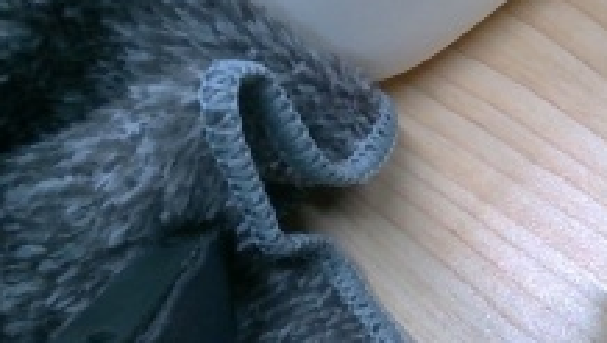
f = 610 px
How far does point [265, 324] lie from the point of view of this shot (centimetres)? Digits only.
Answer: 9.4
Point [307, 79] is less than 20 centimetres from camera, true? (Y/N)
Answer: Y
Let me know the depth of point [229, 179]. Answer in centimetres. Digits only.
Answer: 8.6
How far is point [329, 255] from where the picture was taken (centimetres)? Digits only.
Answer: 9.7
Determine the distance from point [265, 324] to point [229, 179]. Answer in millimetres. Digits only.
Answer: 24
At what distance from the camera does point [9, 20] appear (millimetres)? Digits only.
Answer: 119
